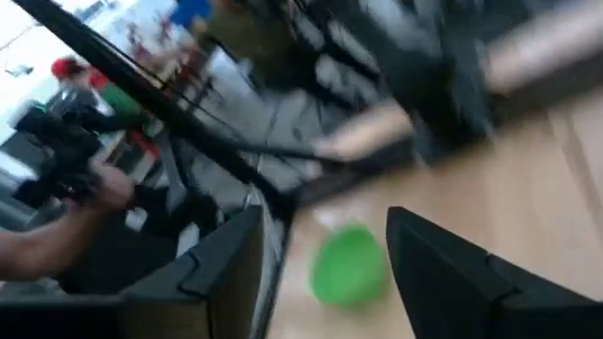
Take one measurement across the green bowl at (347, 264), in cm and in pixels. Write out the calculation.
Physical size ≈ 11.8 cm
Opposite edges: (345, 224), (351, 309)
Apparent size = sqrt((351 - 345)^2 + (309 - 224)^2) = 85 px
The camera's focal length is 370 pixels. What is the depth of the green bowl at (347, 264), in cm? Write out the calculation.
Depth = focal length * physical size / apparent size = 370 * 11.8 / 85 = 51.4 cm
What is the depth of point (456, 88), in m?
0.503
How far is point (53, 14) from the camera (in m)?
0.553
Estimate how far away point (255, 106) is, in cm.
410.3
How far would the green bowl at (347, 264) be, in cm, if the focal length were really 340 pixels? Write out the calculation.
Depth = focal length * physical size / apparent size = 340 * 11.8 / 85 = 47.2 cm
